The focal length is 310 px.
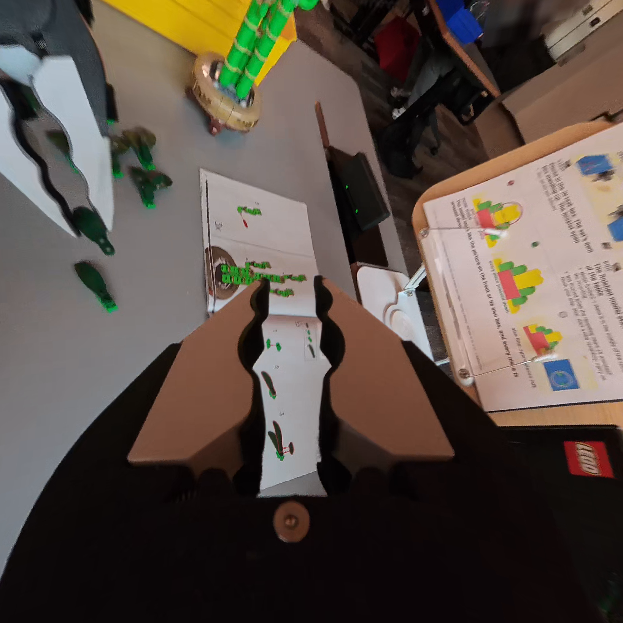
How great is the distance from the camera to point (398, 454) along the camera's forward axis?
0.065 meters

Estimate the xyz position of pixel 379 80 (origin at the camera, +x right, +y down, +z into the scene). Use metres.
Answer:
(0.605, -2.122, 2.799)

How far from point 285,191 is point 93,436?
0.477 m

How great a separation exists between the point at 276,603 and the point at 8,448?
11.15 inches

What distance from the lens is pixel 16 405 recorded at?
223mm

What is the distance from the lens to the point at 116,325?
281 millimetres

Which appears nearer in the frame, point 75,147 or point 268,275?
point 75,147

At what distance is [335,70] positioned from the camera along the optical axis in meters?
0.727

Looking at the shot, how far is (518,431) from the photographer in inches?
11.67

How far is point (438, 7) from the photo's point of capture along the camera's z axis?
1760mm

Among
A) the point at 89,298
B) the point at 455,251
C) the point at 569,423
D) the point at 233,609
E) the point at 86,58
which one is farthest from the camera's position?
the point at 455,251

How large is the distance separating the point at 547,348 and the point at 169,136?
520 millimetres

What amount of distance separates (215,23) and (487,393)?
0.603 meters

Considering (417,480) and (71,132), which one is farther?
(71,132)

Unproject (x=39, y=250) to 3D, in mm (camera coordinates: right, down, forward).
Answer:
(-242, -55, 259)

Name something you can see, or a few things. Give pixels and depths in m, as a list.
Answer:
- grey table (10, 338): 0.231 m
- open instruction booklet (259, 227): 0.429 m

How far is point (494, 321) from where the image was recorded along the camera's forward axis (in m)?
0.385

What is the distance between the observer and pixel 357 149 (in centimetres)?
67.9
